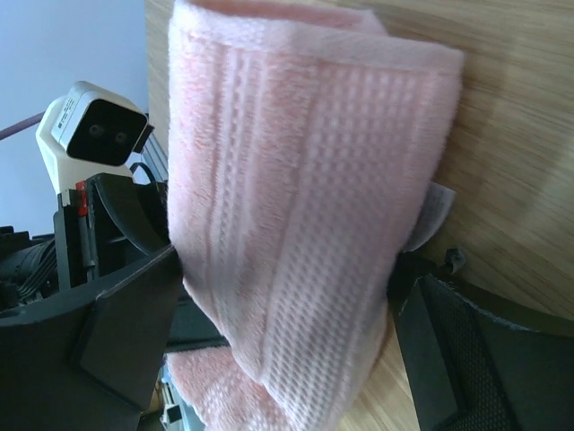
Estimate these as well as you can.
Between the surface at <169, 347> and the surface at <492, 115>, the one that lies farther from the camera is the surface at <169, 347>.
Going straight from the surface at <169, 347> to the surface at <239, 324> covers 6 cm.
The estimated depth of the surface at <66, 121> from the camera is 20 cm.
